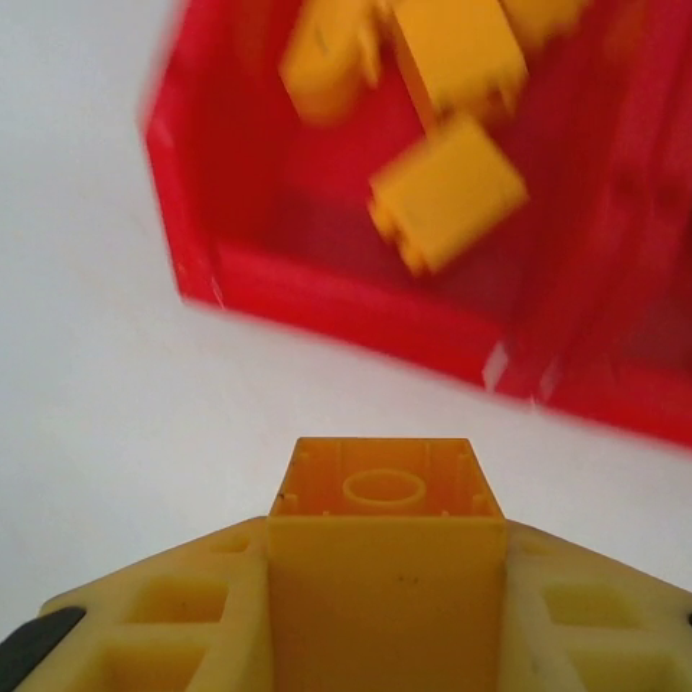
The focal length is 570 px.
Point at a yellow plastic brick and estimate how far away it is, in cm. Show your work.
Position in the image: (387, 542)
Opposite edges: (268, 564), (505, 564)
Apparent size = 505 − 268 = 237 px
True size ≈ 3.1 cm
Depth = focal length × true size / apparent size = 570 × 3.1 / 237 = 7.5 cm
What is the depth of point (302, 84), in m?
0.184
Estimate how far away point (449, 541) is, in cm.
6.9
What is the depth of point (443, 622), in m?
0.062
